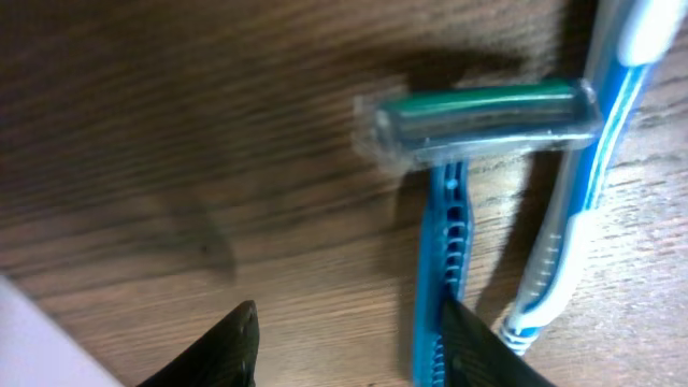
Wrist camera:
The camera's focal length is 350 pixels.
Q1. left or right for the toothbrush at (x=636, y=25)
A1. right

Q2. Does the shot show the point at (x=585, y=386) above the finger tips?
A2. no

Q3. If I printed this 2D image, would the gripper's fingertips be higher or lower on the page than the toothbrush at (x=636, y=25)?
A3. lower

